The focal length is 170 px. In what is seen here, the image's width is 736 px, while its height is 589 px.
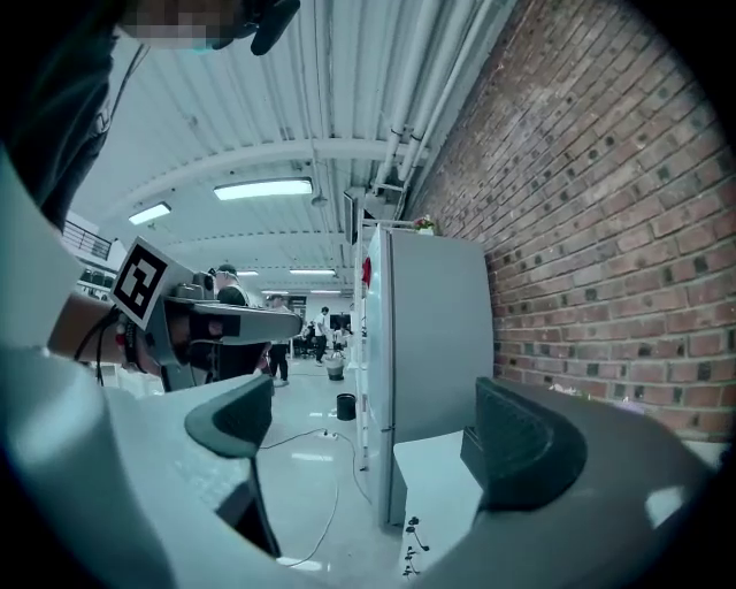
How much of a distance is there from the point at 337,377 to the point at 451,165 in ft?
11.811

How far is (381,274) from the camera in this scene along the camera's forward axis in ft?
2.225

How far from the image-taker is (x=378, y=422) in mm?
601

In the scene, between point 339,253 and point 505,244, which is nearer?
point 505,244

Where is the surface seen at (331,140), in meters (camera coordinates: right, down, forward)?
(-0.335, -1.507, 1.379)

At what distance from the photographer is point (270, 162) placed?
160.3 cm

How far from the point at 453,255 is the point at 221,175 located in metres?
2.763

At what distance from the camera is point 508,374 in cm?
62.7

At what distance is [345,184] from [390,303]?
2073mm

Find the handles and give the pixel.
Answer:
(409, 529)

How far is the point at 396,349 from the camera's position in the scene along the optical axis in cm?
63.3

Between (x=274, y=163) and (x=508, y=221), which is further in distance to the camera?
(x=274, y=163)

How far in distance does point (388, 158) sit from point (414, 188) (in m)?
0.646

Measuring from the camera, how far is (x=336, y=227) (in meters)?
3.079

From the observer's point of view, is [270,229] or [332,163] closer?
[332,163]

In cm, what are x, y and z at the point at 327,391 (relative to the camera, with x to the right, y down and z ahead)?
(-62.6, 160.1, 257.4)

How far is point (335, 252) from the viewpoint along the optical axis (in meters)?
4.055

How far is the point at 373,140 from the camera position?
1425 millimetres
